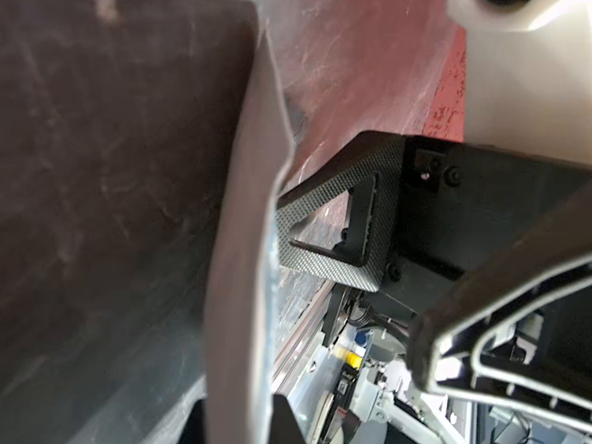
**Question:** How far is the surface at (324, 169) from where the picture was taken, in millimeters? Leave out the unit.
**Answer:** 159

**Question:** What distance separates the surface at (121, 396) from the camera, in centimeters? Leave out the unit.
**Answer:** 10.1

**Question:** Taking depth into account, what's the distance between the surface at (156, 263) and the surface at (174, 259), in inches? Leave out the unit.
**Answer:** 0.3

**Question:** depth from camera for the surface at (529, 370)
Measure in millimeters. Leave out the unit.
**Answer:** 115

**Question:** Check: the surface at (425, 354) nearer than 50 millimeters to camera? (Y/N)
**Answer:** N

